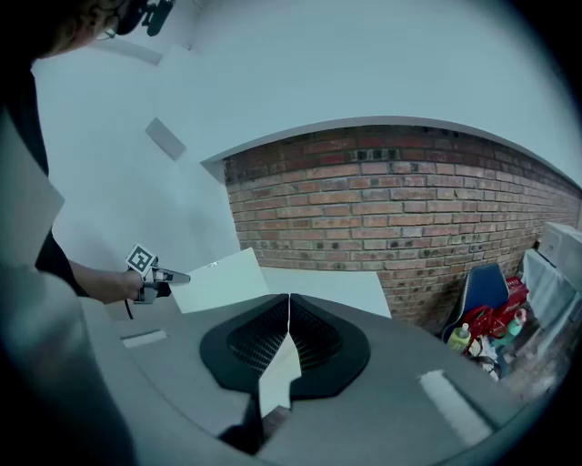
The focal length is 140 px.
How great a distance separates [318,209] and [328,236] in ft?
0.453

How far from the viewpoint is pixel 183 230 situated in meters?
0.617

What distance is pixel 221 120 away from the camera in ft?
1.561

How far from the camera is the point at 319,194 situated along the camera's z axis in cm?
61.0

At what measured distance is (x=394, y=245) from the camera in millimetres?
566

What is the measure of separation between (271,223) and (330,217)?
310 millimetres

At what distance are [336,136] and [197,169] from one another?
0.687 meters

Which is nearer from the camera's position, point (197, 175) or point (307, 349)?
point (307, 349)

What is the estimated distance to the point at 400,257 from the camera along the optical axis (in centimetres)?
57.1

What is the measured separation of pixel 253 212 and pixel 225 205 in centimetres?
18.4

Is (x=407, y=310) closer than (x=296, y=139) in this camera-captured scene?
No

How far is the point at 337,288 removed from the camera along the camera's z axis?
57.6 cm

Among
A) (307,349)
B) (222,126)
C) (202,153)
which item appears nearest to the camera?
(307,349)

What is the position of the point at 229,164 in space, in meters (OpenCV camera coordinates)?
(-0.358, -0.365, 0.699)

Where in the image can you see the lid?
[223, 281]

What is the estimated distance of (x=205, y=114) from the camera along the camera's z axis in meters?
0.483

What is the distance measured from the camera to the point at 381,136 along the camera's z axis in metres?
0.451

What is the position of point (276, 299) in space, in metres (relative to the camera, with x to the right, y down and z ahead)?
(-0.011, 0.053, 0.094)
